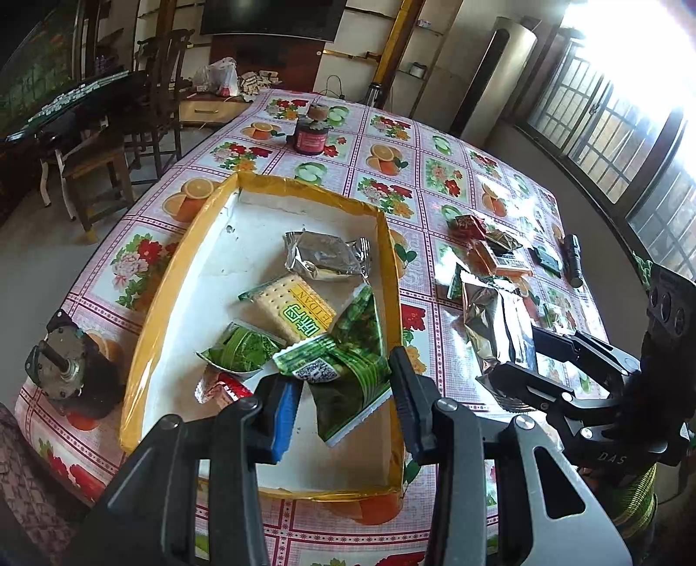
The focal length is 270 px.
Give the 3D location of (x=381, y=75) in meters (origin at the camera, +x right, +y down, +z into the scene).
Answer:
(0.300, -1.746, 1.691)

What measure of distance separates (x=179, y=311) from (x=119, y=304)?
0.069m

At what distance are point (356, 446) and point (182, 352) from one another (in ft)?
0.504

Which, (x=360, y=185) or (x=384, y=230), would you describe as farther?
(x=360, y=185)

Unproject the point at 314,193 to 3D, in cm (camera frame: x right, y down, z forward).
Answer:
(-3.6, -10.9, 29.6)

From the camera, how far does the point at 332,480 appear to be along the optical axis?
0.155 meters

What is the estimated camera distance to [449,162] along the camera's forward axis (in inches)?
19.13

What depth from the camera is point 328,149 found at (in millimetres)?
443

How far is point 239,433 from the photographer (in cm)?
6.2

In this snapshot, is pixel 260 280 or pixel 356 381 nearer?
pixel 356 381

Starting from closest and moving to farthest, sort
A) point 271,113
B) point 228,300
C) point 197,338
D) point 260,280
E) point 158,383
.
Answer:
point 158,383 → point 197,338 → point 228,300 → point 260,280 → point 271,113

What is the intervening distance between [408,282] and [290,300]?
0.140m

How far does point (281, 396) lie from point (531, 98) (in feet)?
8.221

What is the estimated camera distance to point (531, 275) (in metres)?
0.367

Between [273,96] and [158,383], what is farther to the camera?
[273,96]

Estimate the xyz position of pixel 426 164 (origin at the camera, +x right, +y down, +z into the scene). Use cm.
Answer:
(15.9, -24.2, 47.0)

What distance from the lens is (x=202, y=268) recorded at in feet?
0.750

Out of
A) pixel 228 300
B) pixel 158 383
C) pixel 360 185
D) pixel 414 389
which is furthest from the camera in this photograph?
pixel 360 185

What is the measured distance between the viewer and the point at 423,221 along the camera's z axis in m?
0.375

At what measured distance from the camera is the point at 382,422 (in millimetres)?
188

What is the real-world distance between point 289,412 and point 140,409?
0.128m

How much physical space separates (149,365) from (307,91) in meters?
2.512

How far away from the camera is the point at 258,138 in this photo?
40.5cm
